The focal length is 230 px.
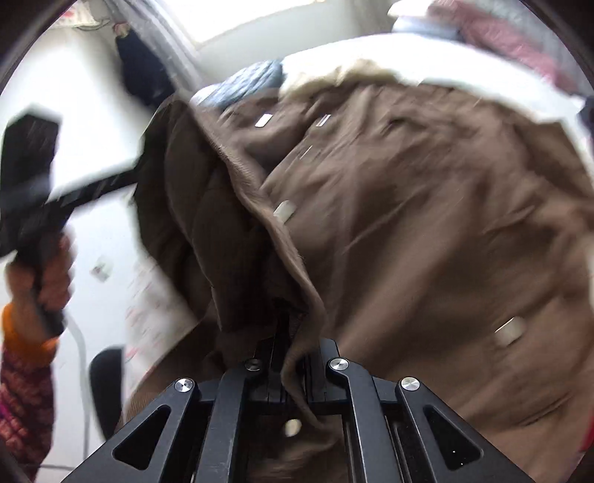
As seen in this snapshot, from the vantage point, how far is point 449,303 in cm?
11.7

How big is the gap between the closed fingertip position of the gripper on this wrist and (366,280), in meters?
0.051

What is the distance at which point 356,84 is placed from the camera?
0.299 m

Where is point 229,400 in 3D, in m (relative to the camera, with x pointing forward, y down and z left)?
(0.059, 0.044, 0.021)

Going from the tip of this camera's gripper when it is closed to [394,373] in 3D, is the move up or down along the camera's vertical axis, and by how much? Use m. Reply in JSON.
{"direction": "down", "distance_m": 0.031}

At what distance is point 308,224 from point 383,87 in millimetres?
311

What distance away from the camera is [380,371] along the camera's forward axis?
0.378ft

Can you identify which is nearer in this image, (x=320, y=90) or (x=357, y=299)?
(x=357, y=299)

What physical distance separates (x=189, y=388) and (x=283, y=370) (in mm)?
36

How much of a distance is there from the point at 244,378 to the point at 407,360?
95 mm

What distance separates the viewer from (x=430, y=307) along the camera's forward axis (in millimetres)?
120

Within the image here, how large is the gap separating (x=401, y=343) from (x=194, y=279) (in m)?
0.158

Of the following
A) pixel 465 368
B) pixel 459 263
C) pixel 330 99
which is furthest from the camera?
pixel 330 99

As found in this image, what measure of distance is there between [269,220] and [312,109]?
30.2cm

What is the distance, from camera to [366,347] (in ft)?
0.402

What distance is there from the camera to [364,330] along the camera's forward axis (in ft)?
0.421

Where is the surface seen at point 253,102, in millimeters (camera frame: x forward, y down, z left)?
(347, -289, 83)

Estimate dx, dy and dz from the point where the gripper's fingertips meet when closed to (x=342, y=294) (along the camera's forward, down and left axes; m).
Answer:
(0.018, -0.013, -0.028)

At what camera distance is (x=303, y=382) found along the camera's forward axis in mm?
76

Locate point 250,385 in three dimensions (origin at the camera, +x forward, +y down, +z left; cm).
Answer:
(7.1, 4.5, 1.7)

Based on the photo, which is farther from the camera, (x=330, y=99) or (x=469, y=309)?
(x=330, y=99)

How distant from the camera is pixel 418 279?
126 mm

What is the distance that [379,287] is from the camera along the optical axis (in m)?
0.138

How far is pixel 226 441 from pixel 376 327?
10.5cm

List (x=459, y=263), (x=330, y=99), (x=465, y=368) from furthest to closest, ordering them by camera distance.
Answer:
(x=330, y=99) > (x=459, y=263) > (x=465, y=368)

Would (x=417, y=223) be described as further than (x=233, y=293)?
Yes

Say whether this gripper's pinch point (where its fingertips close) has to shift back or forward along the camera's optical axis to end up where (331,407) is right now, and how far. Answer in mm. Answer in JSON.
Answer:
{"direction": "back", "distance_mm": 63}
